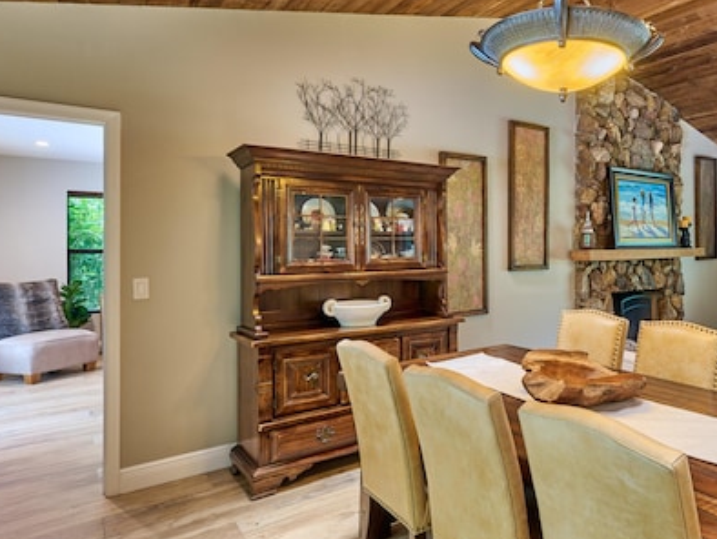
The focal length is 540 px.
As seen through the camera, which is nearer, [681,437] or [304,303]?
[681,437]

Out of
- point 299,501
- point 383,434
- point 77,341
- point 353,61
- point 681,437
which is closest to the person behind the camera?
point 681,437

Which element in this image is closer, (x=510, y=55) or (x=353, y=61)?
(x=510, y=55)

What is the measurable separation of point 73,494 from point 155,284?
1199 mm

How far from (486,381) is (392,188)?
151 cm

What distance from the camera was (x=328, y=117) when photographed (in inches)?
142

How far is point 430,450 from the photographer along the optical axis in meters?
1.70

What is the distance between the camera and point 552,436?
120 centimetres

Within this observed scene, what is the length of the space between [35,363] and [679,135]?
6.88 meters

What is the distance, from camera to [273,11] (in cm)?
341

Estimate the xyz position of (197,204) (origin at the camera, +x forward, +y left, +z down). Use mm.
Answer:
(3320, 910, -387)

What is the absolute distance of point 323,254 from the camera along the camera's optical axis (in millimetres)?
3268

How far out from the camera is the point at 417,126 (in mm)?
3908

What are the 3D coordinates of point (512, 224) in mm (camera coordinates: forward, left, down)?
(4345, -1300, -377)

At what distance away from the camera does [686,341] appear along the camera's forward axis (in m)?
2.33

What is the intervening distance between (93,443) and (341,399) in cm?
187

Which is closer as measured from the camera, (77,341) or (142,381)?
(142,381)

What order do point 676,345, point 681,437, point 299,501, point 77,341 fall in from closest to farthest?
point 681,437 < point 676,345 < point 299,501 < point 77,341

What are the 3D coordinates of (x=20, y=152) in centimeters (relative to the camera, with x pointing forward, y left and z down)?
(662, 369, -133)

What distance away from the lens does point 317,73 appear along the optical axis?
3.55m

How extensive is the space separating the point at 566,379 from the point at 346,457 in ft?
6.36

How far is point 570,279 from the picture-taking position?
475 centimetres

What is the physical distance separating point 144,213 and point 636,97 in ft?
15.3
